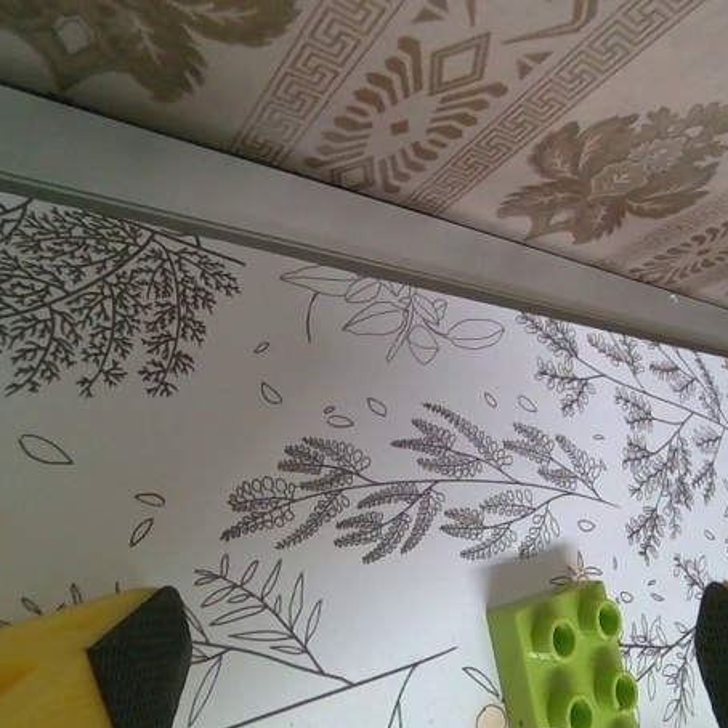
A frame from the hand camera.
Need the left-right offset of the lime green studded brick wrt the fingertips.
right: 0.031m
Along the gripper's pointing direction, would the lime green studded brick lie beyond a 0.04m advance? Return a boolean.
false
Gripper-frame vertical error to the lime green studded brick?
down: 0.048m
